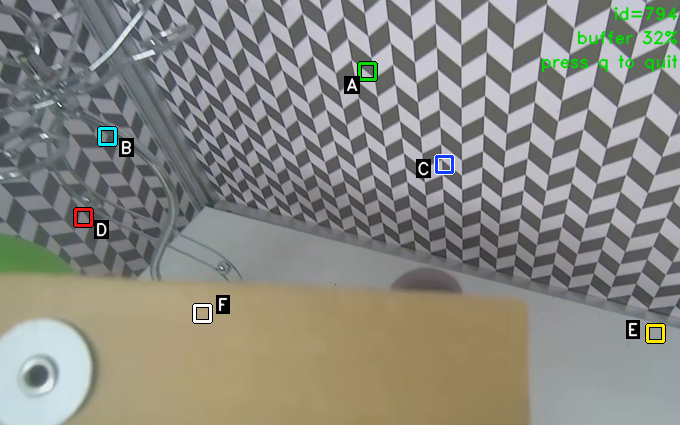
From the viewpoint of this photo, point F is 9.0 centimeters away.
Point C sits 50.7 centimeters from the camera.
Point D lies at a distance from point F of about 67.5 centimeters.
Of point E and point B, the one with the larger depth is point B.
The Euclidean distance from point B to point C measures 48.9 centimeters.
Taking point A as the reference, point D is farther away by 18.2 centimeters.
